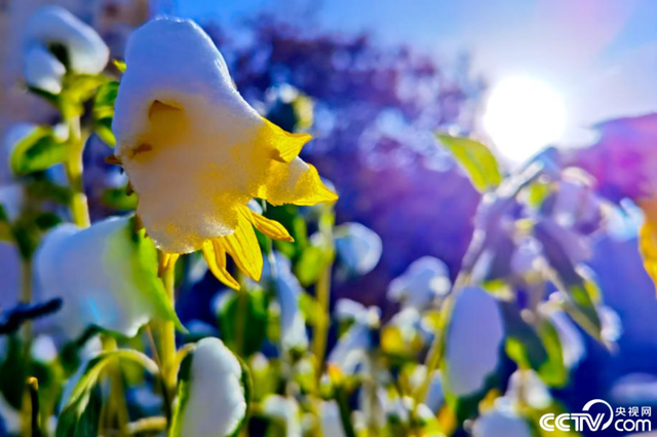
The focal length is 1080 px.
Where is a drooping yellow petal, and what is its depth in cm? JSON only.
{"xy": [295, 185], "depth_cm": 43.2}
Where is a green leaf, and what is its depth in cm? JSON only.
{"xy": [149, 274], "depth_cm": 51.2}
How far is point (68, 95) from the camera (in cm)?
63.4
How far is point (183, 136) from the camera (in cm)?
40.8
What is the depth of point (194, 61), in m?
0.409
